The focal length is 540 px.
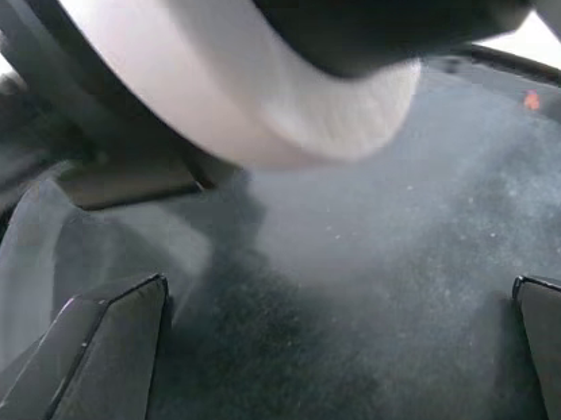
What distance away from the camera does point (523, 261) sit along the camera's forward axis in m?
0.11

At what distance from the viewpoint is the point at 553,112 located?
14.0cm

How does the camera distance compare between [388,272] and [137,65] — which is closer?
[137,65]

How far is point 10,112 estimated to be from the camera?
0.07 meters

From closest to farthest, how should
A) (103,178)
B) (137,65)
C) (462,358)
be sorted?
(137,65), (103,178), (462,358)

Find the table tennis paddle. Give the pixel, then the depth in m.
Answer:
(407,273), 0.110 m

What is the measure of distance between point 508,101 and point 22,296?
5.00 inches

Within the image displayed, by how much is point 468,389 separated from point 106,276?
0.07 m

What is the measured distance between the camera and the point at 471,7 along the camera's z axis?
5.1cm

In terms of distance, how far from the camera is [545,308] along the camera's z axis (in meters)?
0.09

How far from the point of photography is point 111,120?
62 mm

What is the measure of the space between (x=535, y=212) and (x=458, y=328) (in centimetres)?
3.7

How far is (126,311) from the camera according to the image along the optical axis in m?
0.08

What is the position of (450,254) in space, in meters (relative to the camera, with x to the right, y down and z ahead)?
(0.037, 0.010, 0.113)

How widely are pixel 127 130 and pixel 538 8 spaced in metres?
0.04

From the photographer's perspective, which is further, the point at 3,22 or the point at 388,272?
the point at 388,272

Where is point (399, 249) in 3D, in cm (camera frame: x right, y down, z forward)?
(2.6, 0.9, 11.4)

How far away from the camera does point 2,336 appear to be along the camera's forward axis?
100 millimetres
